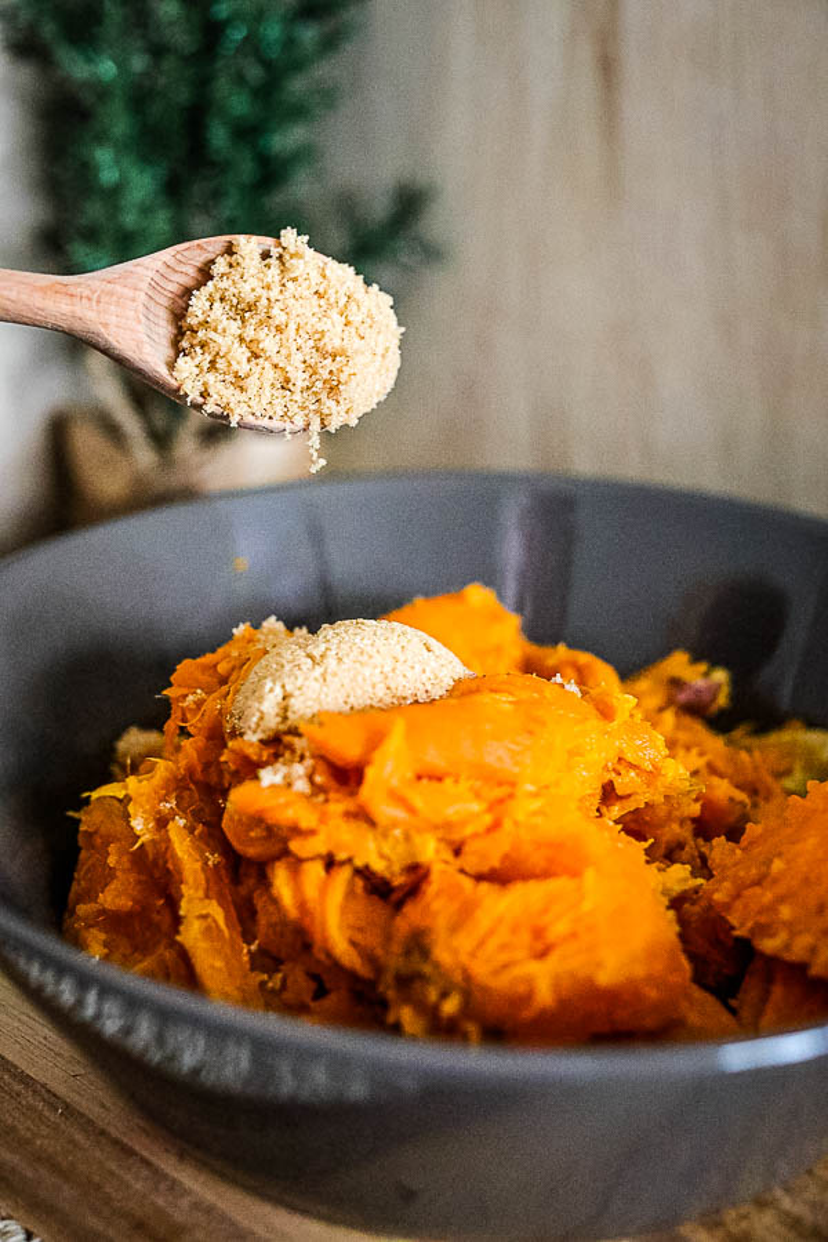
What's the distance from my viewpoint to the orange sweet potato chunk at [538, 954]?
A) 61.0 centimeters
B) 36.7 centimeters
B
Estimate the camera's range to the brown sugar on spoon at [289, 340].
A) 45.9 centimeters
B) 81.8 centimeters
A
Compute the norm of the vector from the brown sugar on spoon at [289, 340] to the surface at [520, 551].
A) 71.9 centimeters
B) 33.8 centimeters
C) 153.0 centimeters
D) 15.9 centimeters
D
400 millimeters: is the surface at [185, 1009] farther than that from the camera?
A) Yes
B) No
B
